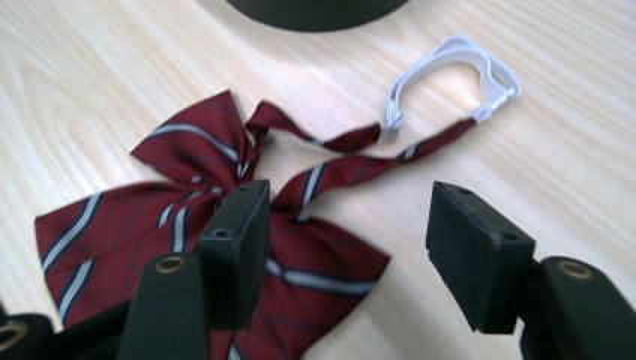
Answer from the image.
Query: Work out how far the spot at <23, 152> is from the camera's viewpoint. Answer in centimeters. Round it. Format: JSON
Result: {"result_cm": 18}
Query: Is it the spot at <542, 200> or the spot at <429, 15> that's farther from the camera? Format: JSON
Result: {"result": "spot at <429, 15>"}
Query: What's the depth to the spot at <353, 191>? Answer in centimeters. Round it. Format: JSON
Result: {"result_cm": 16}
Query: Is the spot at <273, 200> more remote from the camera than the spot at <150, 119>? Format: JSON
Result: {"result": false}
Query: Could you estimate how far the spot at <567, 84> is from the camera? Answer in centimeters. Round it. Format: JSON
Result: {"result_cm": 17}
